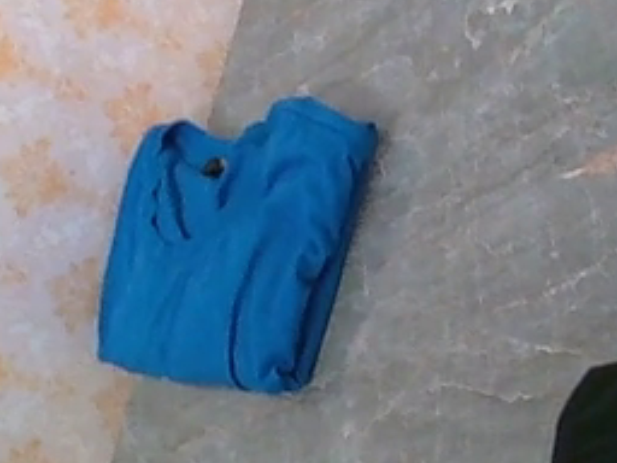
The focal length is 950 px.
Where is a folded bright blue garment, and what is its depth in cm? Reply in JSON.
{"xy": [234, 247], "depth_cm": 54.9}
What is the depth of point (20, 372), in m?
0.680
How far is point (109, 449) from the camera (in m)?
0.725
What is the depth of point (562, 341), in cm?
39.3
